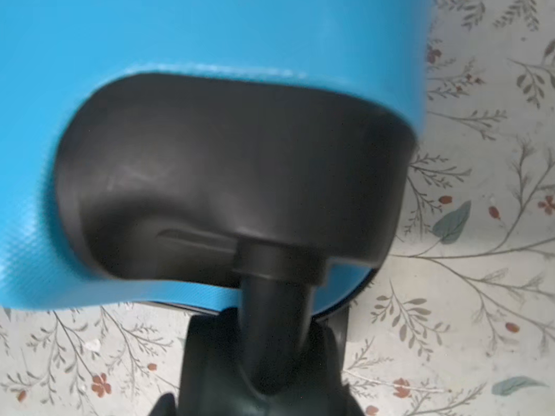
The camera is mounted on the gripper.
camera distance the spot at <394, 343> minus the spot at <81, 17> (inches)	7.4
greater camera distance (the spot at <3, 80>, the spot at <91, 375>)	spot at <91, 375>
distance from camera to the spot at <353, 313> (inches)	10.1
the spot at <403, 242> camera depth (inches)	10.1
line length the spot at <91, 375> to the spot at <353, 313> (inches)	8.6
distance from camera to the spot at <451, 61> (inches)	10.6
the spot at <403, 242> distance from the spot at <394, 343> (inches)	2.6
